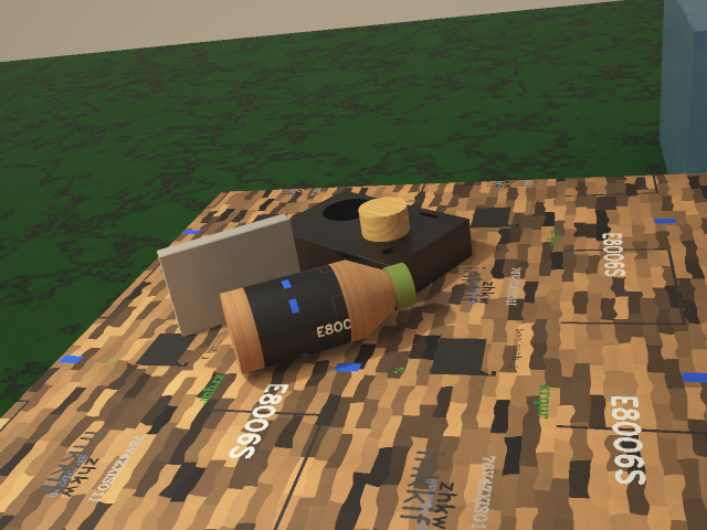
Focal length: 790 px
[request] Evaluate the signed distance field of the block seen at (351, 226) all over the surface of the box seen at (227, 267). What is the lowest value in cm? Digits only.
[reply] 2.2
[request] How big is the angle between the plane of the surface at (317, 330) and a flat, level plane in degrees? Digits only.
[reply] 89
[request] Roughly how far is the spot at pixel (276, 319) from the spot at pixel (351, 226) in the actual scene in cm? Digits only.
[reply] 15.2
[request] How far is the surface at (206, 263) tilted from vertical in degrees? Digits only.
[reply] 0
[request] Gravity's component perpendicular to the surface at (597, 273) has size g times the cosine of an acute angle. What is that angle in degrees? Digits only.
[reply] 0
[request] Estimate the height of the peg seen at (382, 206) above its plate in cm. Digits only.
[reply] 2.0
